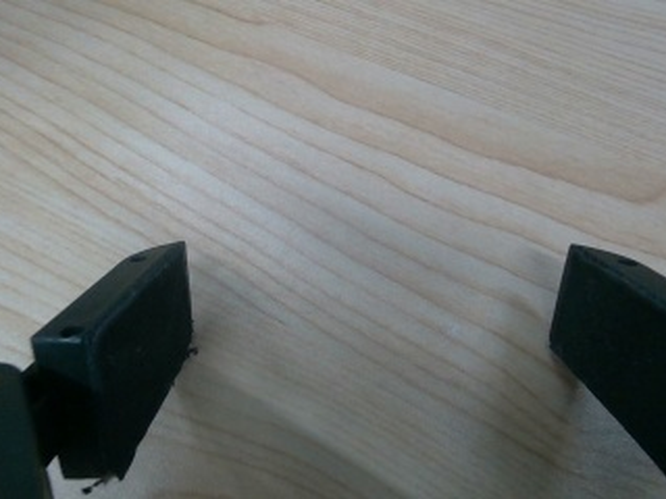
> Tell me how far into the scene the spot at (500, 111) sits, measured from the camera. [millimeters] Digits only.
134
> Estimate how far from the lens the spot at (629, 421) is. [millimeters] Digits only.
72
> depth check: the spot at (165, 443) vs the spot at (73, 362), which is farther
spot at (165, 443)
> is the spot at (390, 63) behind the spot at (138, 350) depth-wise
Yes.
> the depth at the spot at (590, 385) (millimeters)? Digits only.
82
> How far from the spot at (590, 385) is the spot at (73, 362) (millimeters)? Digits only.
84
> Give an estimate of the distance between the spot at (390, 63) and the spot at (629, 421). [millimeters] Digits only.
116
